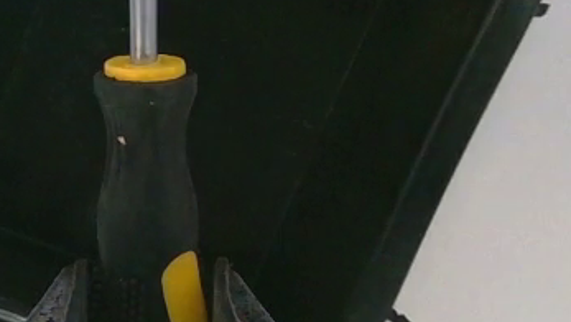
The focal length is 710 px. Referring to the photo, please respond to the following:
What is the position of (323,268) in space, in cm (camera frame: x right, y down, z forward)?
(0.9, 2.9, 19.6)

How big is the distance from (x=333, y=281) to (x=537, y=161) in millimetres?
101

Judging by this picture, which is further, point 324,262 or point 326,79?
point 326,79

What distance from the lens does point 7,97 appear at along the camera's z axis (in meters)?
0.210

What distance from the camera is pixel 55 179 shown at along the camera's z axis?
22.1cm

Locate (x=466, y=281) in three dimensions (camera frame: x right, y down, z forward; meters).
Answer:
(0.061, 0.042, 0.258)

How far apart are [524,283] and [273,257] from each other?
9.0cm

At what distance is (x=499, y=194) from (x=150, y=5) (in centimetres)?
16.6

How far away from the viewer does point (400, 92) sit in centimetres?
19.5

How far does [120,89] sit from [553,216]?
0.605ft

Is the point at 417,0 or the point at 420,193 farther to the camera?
the point at 417,0

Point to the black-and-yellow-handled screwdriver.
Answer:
(143,217)

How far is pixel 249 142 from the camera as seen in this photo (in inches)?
9.07

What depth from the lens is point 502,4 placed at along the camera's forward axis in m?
0.165

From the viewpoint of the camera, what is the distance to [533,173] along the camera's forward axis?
25.4 centimetres

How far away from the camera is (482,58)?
6.59 inches

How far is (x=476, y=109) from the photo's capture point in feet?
0.557

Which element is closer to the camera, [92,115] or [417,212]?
[417,212]
